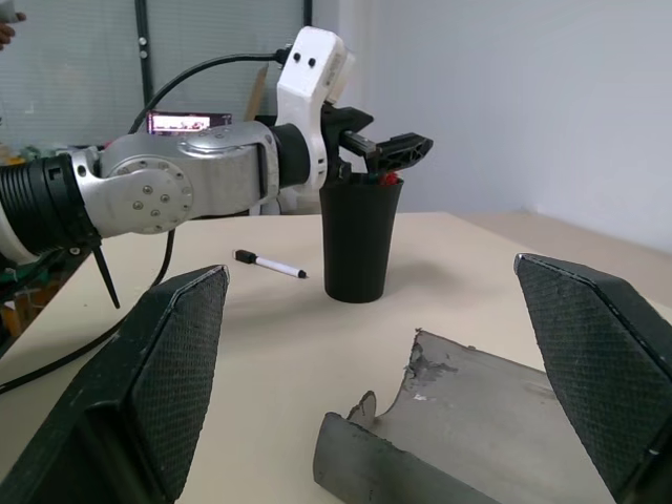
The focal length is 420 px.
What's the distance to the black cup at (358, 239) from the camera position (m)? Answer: 0.370
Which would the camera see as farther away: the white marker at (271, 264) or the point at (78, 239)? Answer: white marker at (271, 264)
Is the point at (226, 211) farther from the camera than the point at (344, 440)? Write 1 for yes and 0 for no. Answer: 1
